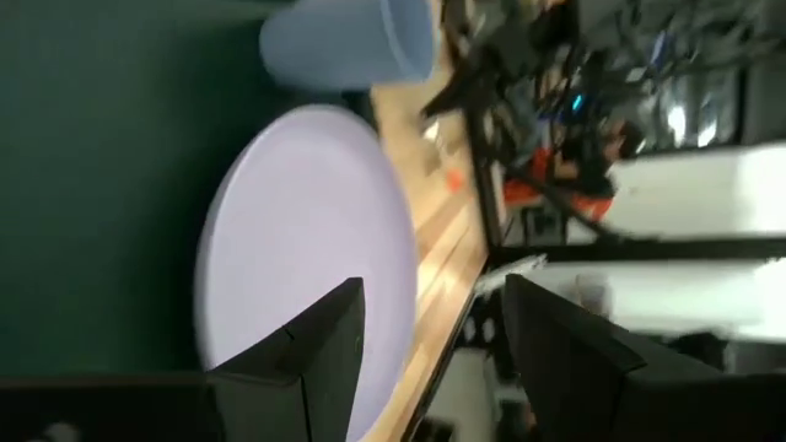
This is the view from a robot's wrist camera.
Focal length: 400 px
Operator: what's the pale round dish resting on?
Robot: the dark green surface
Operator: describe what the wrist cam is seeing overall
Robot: A tilted view past two dark gripper fingers onto a wooden table with a dark green covering, where a pale round dish and a bluish cup sit. The background is a cluttered room with dark equipment, cables and bright white areas.
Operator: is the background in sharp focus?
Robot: No, the background is quite blurry.
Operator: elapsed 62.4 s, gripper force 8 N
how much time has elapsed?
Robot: 62.4 s
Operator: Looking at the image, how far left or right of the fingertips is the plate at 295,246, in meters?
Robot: left 0.086
